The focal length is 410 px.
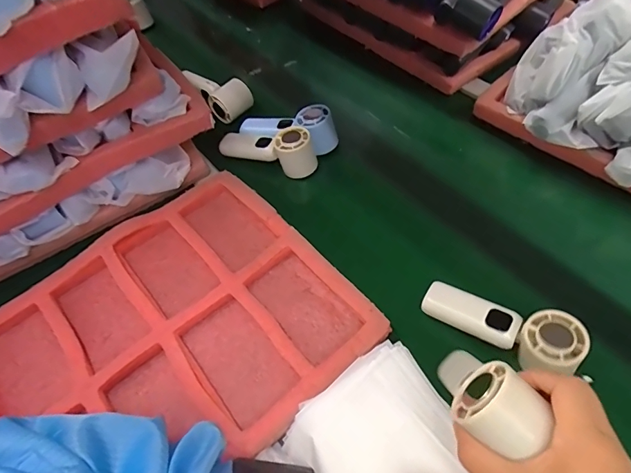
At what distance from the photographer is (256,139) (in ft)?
2.068

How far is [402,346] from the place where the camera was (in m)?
0.418

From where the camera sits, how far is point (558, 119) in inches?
21.26

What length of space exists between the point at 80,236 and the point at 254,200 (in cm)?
23.8

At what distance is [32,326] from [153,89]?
323 mm

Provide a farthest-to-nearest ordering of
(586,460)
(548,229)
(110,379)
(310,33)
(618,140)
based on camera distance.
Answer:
(310,33) > (548,229) > (618,140) > (110,379) > (586,460)

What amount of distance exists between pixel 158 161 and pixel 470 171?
19.47 inches

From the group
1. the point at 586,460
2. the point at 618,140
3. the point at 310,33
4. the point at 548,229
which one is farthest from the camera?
the point at 310,33

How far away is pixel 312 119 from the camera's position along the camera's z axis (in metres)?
0.615

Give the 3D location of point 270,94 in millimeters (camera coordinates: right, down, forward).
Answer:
(-167, -532, 1523)

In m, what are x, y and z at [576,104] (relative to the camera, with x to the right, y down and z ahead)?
(0.351, -0.178, 0.541)

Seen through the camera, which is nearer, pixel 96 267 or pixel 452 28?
pixel 96 267

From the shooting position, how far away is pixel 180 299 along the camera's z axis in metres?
0.487

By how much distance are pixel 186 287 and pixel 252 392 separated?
0.153 meters

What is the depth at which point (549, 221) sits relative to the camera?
0.614 meters

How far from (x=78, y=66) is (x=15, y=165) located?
0.133 metres

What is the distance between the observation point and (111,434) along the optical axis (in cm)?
31.9

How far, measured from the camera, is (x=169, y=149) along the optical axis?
572 mm

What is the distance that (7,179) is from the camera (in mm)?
469

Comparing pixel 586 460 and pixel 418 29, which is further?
pixel 418 29

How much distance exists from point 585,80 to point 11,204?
752 mm

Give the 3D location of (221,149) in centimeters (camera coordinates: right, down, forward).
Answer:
(-14.9, -13.8, 64.7)

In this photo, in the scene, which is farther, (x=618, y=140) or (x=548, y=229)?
(x=548, y=229)
